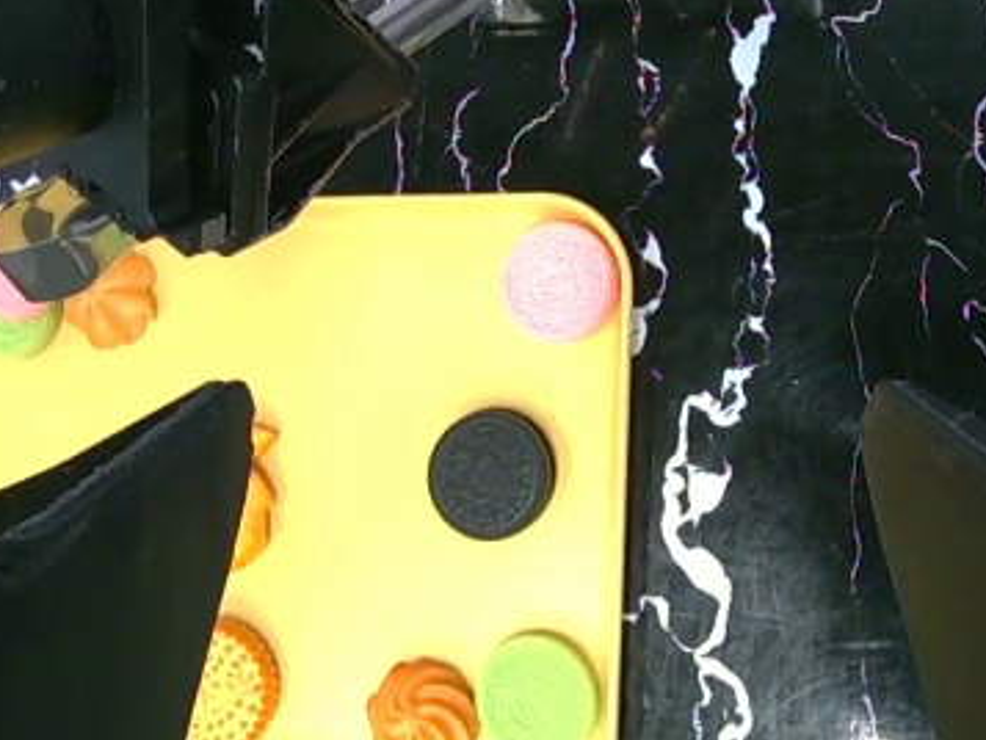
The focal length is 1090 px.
If I want a cropped picture showing the orange cookie at x=238, y=686 without the black cookie at x=490, y=479, should I cut from the left or right side?
A: left B: right
Answer: B
Looking at this photo, which side of the orange cookie at x=238, y=686 holds the black cookie at x=490, y=479, right or left?
A: right B: left
Answer: A
